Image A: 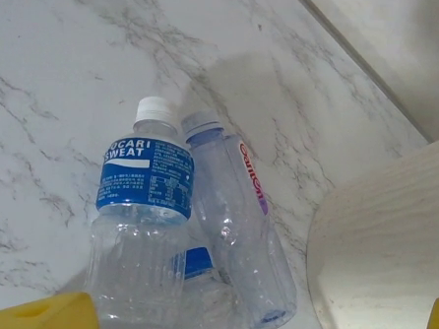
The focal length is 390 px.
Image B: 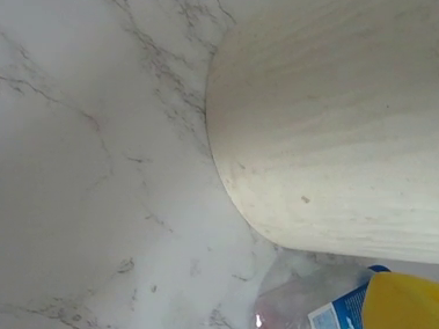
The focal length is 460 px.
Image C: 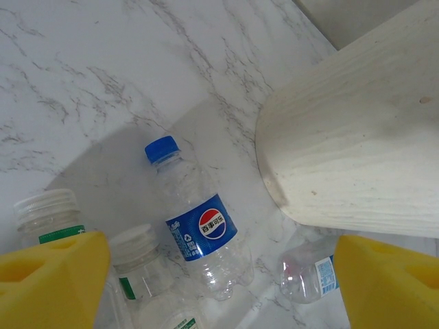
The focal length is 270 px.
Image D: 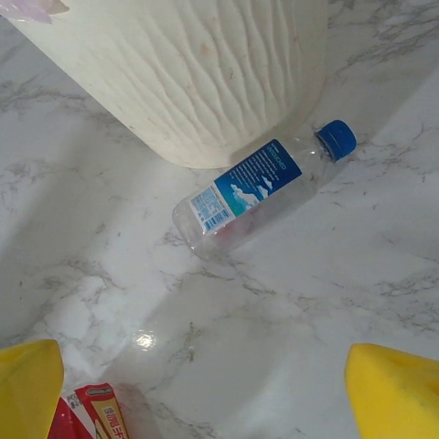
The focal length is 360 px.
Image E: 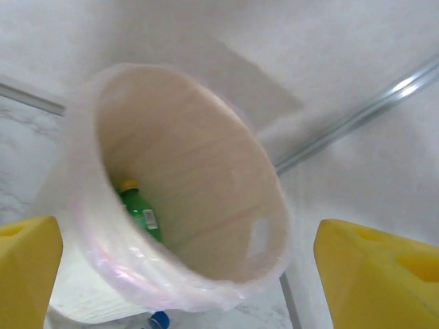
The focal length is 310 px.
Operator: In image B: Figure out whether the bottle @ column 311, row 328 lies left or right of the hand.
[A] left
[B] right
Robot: [B] right
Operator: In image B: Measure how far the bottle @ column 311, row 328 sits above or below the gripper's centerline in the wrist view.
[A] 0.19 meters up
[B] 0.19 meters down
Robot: [B] 0.19 meters down
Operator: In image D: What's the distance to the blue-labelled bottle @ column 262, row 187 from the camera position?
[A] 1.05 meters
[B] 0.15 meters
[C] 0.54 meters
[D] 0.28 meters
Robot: [D] 0.28 meters
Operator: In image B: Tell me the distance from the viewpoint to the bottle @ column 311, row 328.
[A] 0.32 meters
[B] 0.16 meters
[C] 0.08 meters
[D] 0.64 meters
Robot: [A] 0.32 meters
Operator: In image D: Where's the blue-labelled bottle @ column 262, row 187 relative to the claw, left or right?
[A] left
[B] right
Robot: [B] right
